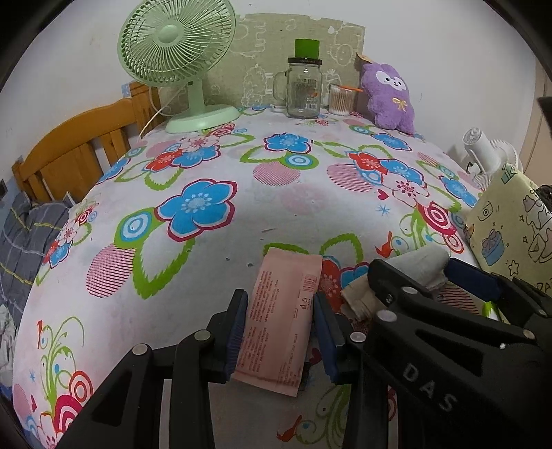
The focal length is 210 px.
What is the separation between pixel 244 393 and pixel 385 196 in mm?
224

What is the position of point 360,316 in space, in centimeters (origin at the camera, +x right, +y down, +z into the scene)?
(4.8, 4.4, 11.2)

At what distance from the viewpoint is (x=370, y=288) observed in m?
0.118

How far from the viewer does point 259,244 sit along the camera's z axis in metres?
0.163

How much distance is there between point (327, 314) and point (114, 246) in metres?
0.193

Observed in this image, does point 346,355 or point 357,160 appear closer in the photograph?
point 346,355

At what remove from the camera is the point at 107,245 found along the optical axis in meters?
0.159

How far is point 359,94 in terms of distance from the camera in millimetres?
445

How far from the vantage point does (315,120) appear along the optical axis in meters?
0.400

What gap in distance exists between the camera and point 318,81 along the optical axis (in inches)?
13.66

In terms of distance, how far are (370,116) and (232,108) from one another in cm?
34.3

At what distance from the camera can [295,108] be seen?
0.387 m

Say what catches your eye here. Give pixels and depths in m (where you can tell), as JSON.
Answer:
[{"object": "flowered tablecloth", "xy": [242, 214], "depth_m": 0.186}, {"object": "green fan", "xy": [176, 52]}]

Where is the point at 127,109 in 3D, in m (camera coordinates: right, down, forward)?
(-0.423, -0.369, 0.395)

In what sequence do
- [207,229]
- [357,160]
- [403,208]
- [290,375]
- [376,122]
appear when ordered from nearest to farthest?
[290,375], [207,229], [403,208], [357,160], [376,122]

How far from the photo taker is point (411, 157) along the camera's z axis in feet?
0.989

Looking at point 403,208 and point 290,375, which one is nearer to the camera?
point 290,375

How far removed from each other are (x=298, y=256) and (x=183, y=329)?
92mm
